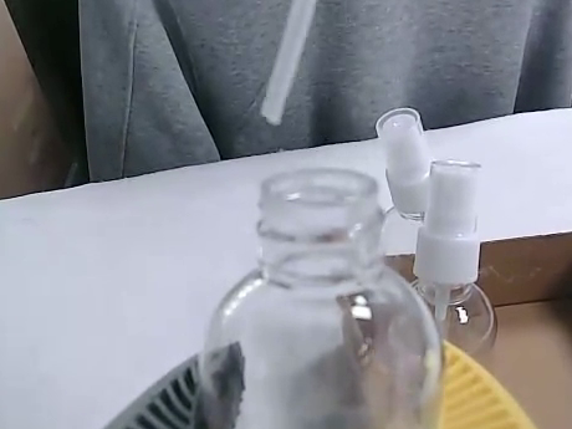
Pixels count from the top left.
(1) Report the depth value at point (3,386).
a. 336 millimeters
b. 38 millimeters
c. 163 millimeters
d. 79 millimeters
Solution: a. 336 millimeters
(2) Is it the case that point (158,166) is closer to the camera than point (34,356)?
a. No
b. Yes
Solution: a. No
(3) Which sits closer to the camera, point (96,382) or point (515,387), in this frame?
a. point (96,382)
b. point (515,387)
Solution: b. point (515,387)
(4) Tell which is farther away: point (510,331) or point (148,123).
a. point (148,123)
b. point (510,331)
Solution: a. point (148,123)
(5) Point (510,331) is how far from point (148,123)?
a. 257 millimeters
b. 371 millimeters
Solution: b. 371 millimeters
